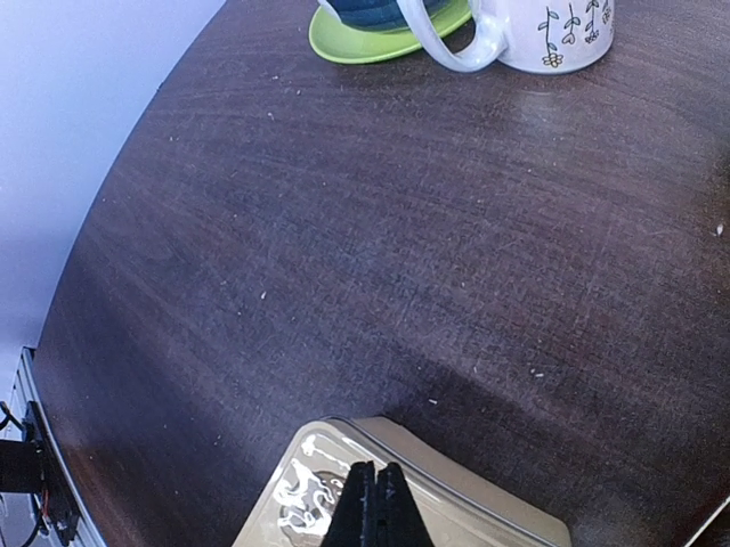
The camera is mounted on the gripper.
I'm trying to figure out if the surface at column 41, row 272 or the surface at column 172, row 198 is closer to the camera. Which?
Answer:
surface at column 172, row 198
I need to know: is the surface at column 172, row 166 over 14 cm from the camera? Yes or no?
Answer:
Yes
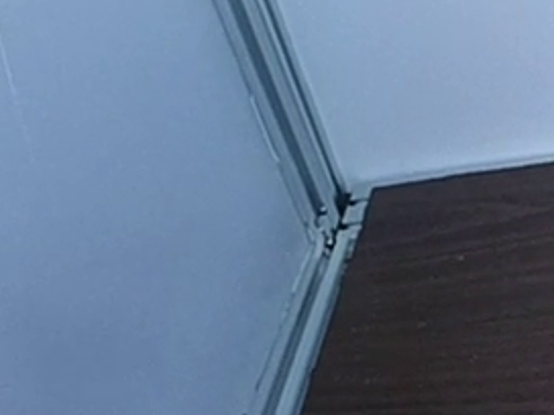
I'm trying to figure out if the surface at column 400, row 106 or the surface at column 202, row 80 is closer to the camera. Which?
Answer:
surface at column 202, row 80
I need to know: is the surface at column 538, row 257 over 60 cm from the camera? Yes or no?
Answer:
No
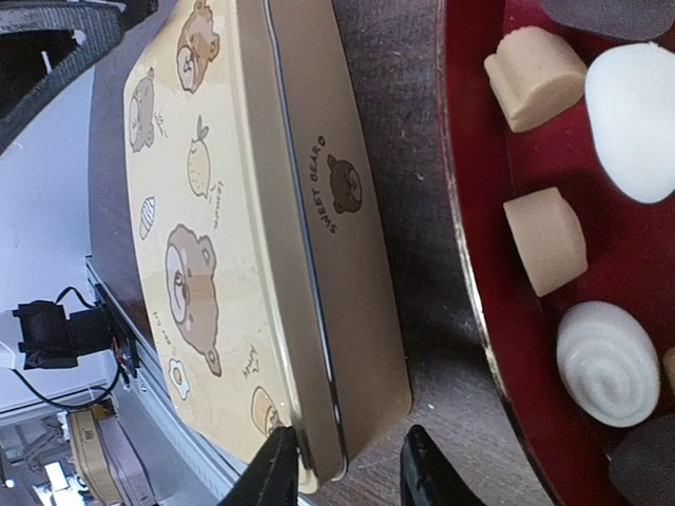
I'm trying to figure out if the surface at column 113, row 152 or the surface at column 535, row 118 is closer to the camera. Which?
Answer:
surface at column 535, row 118
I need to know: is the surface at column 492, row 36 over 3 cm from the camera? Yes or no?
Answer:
Yes
